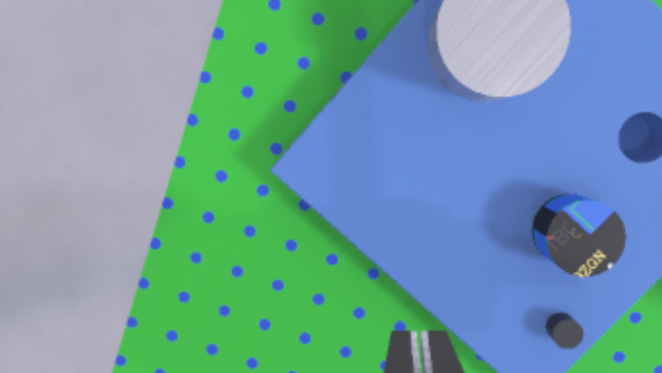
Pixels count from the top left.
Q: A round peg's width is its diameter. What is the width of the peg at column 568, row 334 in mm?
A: 10
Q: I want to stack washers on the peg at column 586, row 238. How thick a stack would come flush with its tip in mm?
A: 15
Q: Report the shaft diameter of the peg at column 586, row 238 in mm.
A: 23
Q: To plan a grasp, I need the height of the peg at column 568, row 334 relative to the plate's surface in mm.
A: 7
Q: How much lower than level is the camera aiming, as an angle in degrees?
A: 82
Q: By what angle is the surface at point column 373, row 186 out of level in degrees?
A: 0
